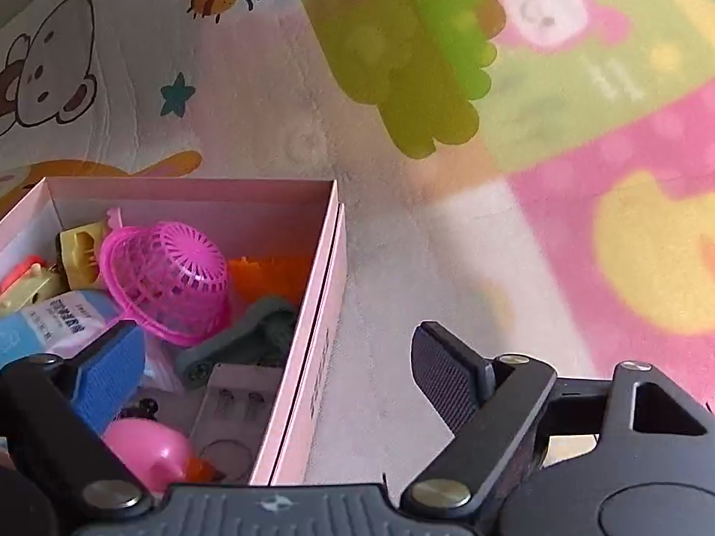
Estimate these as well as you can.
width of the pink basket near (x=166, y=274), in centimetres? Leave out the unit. 6.0
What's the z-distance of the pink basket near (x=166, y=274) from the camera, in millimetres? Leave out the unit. 265
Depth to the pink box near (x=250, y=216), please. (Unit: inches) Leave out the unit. 12.2
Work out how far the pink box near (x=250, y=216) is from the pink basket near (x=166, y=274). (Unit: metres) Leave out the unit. 0.064
